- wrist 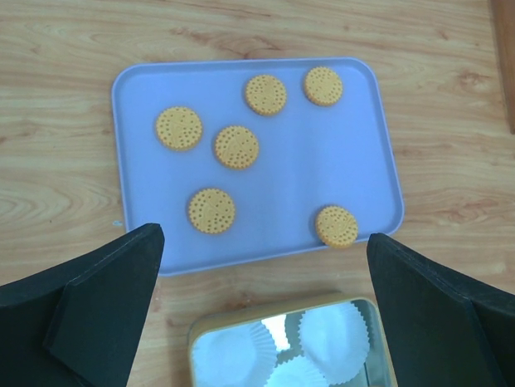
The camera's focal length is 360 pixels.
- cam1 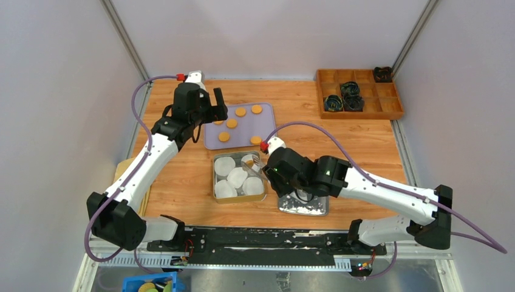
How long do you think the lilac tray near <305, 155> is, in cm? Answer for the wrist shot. 31.3
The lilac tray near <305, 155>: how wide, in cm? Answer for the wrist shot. 22.4
